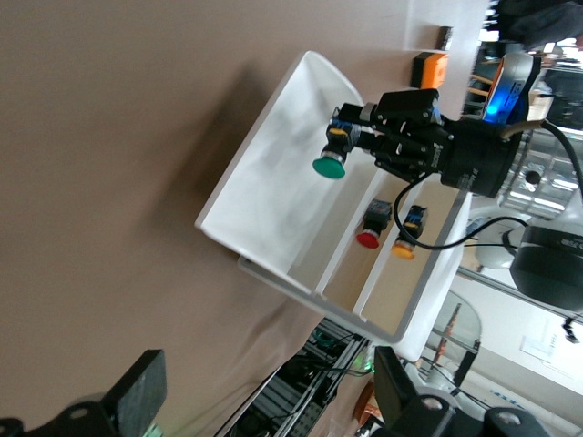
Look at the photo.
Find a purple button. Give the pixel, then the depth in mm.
I can't spot any purple button.
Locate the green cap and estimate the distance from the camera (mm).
(329, 164), 426 mm
